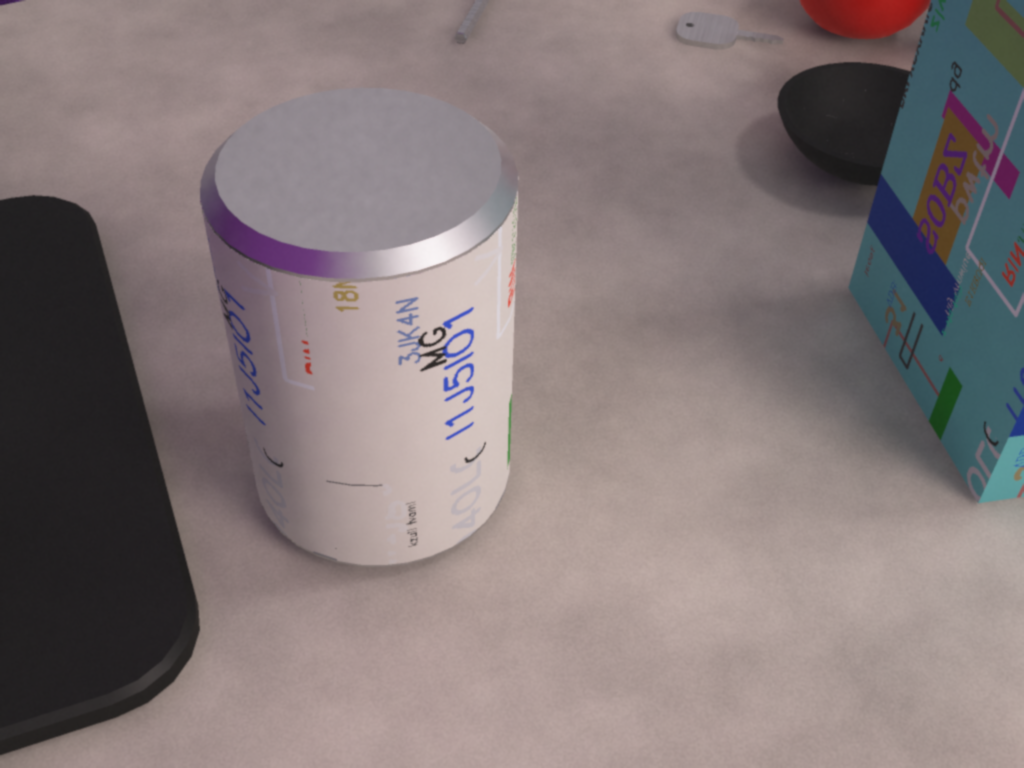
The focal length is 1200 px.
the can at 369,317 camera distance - 0.263 m
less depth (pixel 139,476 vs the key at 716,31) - pixel 139,476
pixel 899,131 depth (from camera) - 0.371 m
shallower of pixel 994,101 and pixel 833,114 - pixel 994,101
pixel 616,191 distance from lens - 0.459 m
